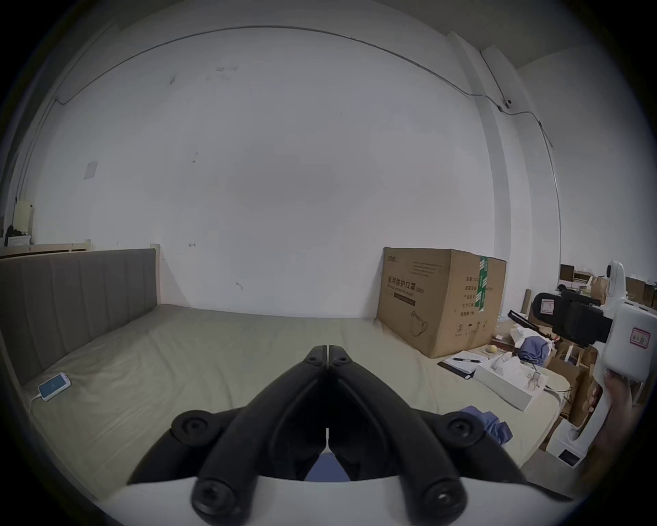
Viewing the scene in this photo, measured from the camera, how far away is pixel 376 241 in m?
1.290

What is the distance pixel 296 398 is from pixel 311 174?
125.9 centimetres

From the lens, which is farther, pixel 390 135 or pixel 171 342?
pixel 390 135

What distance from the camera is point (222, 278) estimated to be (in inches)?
42.22

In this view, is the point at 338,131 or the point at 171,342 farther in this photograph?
the point at 338,131

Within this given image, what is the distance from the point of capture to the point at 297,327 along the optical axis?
3.304 feet

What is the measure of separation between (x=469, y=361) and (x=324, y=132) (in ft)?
5.157

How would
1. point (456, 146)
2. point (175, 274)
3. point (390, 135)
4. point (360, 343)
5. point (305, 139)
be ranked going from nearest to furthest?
point (360, 343) < point (175, 274) < point (305, 139) < point (390, 135) < point (456, 146)

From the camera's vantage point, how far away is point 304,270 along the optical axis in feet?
3.883

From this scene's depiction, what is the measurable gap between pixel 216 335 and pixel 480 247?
2.282 m

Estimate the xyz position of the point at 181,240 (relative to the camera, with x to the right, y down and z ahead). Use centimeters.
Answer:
(-93.2, -14.4, 99.0)

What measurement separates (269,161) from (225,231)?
20.48 inches

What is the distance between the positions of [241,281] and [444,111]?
2.466 m

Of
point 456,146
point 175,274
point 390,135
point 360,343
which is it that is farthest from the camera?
point 456,146

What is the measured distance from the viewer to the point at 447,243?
1452 millimetres

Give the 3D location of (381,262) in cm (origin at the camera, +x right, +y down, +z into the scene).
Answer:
(36.0, -0.9, 130.9)

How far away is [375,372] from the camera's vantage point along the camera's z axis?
2.060 ft

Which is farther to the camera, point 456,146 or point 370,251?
point 456,146

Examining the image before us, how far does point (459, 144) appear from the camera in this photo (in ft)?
4.775

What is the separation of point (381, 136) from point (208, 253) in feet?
4.826

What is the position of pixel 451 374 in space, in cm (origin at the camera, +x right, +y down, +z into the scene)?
(48.0, 43.7, 58.5)

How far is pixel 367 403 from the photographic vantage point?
0.196 feet

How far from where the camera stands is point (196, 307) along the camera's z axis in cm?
103.9
